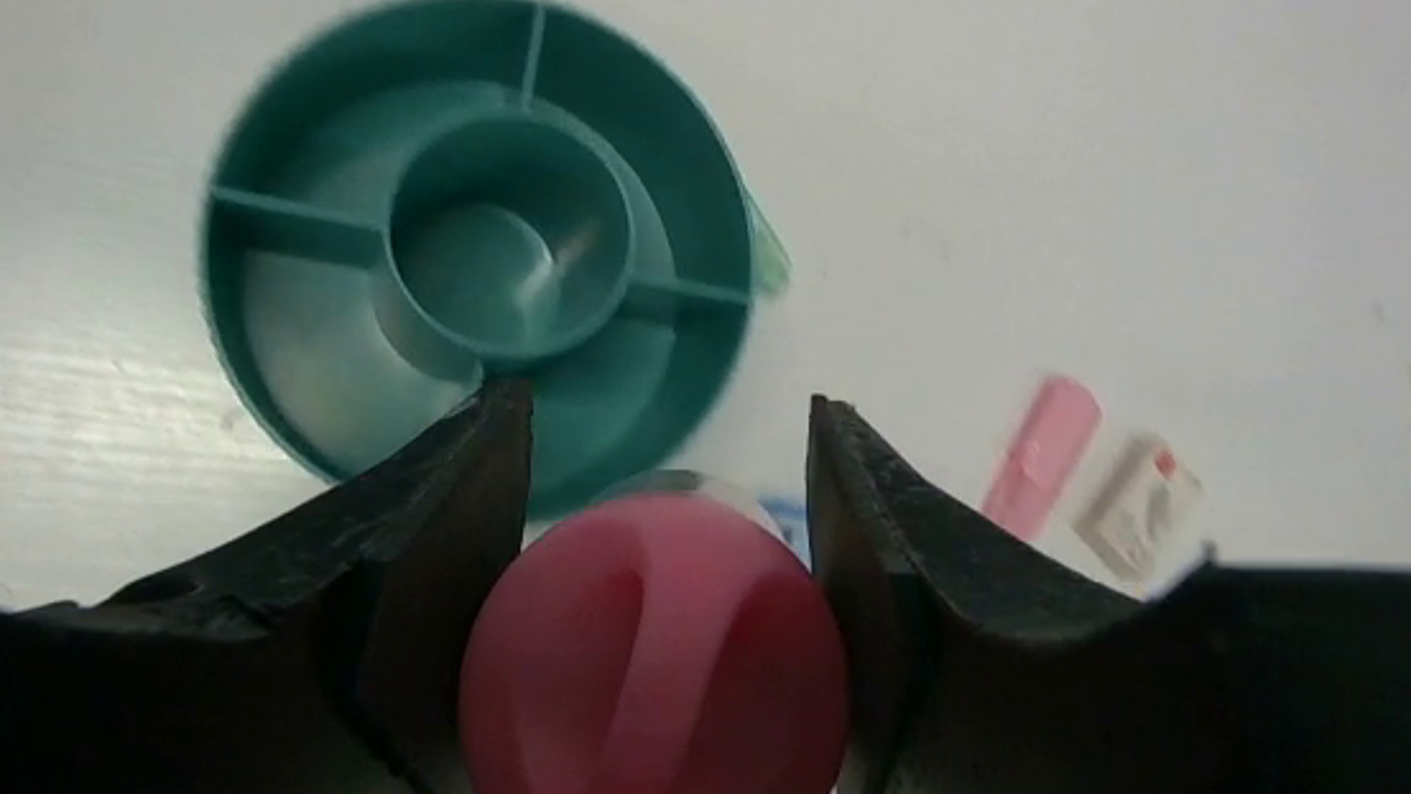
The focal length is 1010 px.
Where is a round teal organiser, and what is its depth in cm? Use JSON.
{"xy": [470, 187], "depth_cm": 29.0}
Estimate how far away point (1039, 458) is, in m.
0.41
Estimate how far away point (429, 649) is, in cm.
9.5
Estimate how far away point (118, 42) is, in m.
0.33
